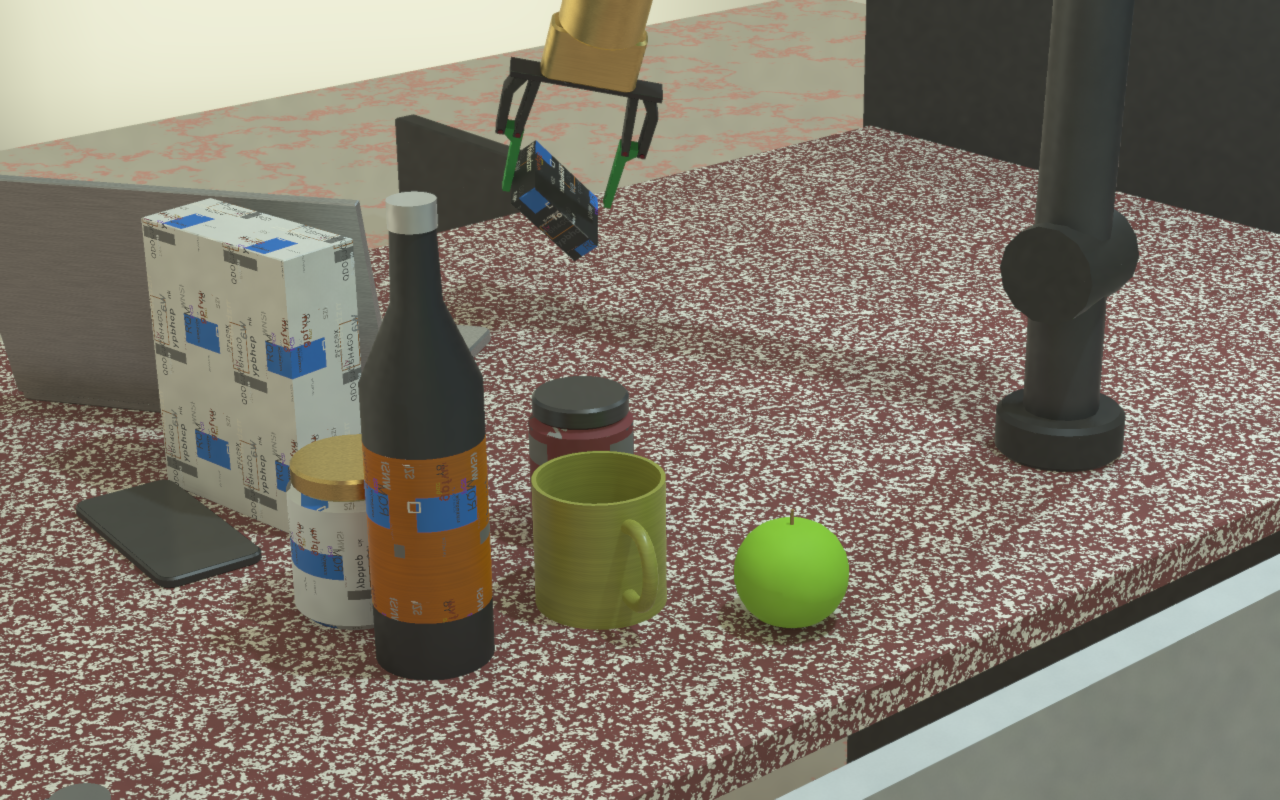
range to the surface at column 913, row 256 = 2.14 meters
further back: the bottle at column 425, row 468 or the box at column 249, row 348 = the box
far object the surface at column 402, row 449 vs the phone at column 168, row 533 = the phone at column 168, row 533
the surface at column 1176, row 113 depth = 2.24 meters
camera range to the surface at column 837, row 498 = 1.62 meters
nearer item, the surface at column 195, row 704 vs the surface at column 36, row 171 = the surface at column 195, row 704
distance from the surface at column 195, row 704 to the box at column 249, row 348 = 0.29 meters
